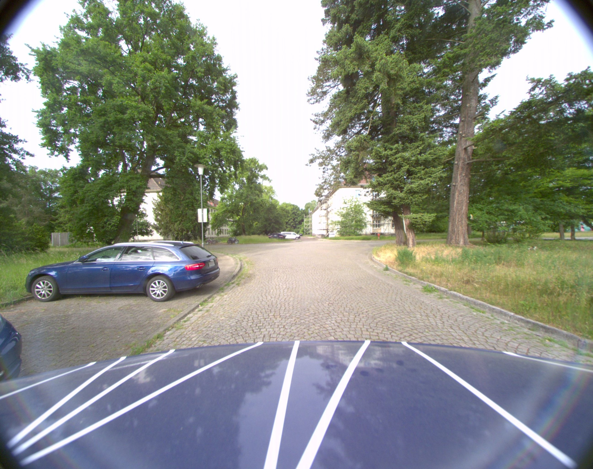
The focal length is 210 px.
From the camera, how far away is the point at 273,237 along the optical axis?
4092cm

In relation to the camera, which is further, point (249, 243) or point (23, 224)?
point (249, 243)

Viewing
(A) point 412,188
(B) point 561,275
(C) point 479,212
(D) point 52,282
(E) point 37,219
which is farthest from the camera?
(E) point 37,219

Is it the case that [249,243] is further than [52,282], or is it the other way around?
[249,243]

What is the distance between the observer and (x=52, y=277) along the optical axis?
16.4 ft

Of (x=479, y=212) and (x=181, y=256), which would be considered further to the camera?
(x=479, y=212)

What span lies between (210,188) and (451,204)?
2596cm

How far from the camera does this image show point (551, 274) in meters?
5.38

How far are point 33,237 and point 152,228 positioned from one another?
2084 cm

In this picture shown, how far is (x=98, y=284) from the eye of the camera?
4.91 meters

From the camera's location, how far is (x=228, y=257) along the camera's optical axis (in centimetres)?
1531

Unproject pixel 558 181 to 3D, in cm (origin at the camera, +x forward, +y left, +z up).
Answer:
(1653, -2072, 436)

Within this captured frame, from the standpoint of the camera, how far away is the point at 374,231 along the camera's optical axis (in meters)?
47.6

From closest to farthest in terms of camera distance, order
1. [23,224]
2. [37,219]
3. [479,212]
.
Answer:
[479,212]
[23,224]
[37,219]

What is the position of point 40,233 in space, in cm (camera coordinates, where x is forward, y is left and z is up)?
(1927, 2382, 28)

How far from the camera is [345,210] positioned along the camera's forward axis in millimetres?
47560

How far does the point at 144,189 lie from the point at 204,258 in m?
15.6

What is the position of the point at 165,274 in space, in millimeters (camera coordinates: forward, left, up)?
(4966, 3146, -885)

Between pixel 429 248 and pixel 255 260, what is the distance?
10.6m

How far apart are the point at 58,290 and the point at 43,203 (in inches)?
3476

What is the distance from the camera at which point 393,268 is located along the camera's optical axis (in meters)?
8.92

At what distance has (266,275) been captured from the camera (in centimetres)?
862

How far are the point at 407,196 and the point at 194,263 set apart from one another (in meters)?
11.3
